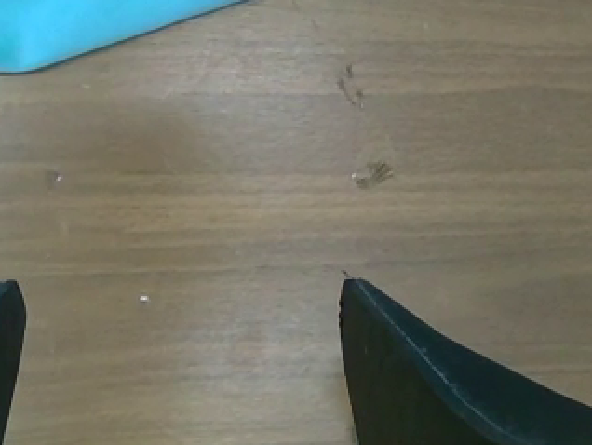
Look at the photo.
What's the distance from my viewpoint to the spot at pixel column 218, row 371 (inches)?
11.6
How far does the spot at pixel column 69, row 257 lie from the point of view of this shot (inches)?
10.9
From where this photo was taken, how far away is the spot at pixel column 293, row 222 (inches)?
11.5
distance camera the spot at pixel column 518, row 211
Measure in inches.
12.1
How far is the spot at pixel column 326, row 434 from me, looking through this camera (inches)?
12.0
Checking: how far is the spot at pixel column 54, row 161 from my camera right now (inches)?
10.7
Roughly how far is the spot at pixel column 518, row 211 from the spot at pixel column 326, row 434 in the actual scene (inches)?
4.7
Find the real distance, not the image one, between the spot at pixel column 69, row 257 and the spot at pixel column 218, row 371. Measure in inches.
2.9
